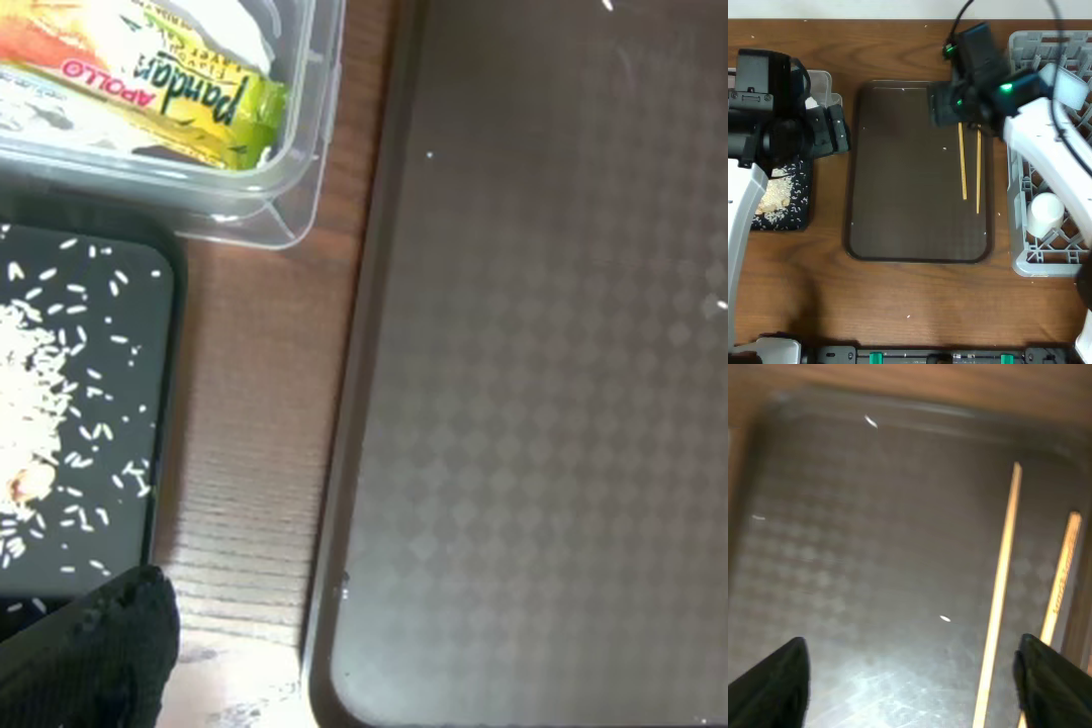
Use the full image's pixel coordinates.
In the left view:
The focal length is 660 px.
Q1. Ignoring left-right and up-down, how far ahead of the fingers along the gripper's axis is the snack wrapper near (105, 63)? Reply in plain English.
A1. For the fingertips to be even with the snack wrapper near (105, 63), the arm must advance 21.0 cm.

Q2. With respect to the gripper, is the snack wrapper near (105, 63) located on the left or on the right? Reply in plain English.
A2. In this image, the snack wrapper near (105, 63) sits on the gripper's left.

